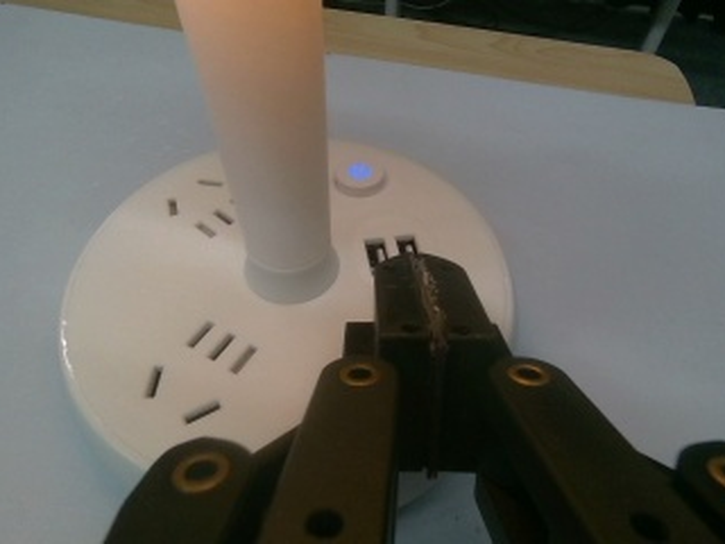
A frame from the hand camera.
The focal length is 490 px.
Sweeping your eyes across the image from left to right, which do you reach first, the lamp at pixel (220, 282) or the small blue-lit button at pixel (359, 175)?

the lamp

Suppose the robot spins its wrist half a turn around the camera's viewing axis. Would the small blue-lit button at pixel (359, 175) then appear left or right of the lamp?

left

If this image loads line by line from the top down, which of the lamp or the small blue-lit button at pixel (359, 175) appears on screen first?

the small blue-lit button

